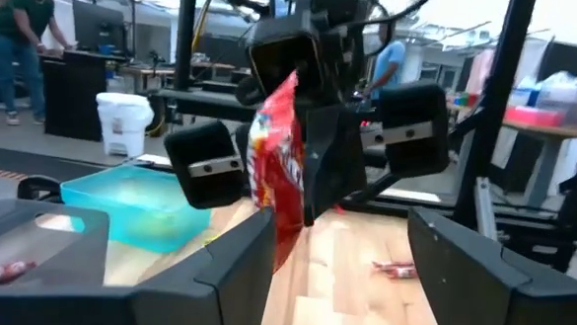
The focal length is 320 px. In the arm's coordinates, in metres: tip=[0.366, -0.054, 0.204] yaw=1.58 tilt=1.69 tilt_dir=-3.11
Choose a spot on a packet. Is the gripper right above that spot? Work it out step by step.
Packet: at (275, 139)
Spot straight below the gripper: below the image
Error right in the image ~ -0.028 m
Error up in the image ~ 0.009 m
Image right, in the arm's axes = (cos(yaw), sin(yaw)) = (cos(1.58), sin(1.58)) = (-0.009, 1.000)
Image up, in the arm's axes = (-sin(yaw), cos(yaw)) = (-1.000, -0.009)
Move = error right * image right + error up * image up = -0.028 * (-0.009, 1.000) + 0.009 * (-1.000, -0.009) = (-0.009, -0.028) m
Target = tip + move = (0.366, -0.054) + (-0.009, -0.028) = (0.357, -0.082) m
Length of the move = sqrt((-0.009)**2 + (-0.028)**2) = 0.029 m
Lined up (within 0.02 m)? 0.029 >= 0.02, so no
